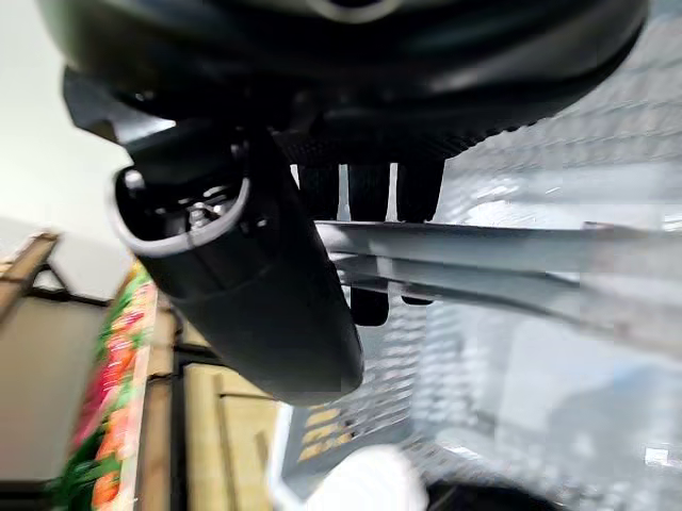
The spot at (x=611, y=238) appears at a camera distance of 0.077 m.
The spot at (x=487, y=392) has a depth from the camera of 0.301 m.
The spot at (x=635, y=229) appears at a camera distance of 0.077 m.
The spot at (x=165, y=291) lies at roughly 0.062 m from the camera.
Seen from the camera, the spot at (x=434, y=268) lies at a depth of 0.088 m.
